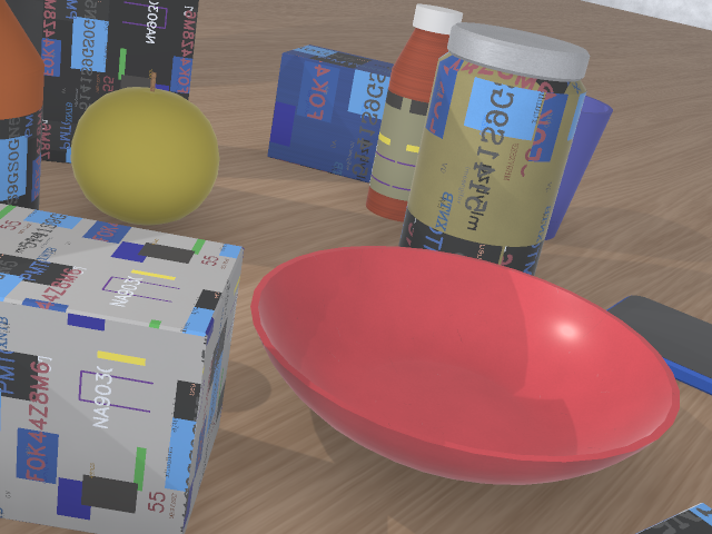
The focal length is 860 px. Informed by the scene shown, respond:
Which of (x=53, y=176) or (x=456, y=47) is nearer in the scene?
(x=456, y=47)

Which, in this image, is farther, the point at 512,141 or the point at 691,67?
the point at 691,67

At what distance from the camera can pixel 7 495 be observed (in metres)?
0.258

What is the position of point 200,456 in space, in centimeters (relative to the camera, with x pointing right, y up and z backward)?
(-5.0, -6.1, -27.6)

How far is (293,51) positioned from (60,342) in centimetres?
44.4

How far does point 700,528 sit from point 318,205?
370mm

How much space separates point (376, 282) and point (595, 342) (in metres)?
0.105

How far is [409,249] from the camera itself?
423 mm

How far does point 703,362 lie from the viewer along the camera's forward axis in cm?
43.9

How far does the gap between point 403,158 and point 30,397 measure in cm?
35.8

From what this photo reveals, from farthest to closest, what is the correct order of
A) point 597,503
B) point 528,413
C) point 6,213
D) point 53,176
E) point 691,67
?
point 691,67 → point 53,176 → point 528,413 → point 597,503 → point 6,213

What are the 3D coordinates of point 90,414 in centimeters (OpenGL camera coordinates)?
(-7.6, -4.2, -24.6)

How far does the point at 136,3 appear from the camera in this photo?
534mm

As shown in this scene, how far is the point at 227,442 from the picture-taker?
31.8cm

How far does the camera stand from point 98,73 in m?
0.547

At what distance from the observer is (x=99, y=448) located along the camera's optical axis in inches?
9.86

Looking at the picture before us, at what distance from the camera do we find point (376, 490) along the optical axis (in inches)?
12.12
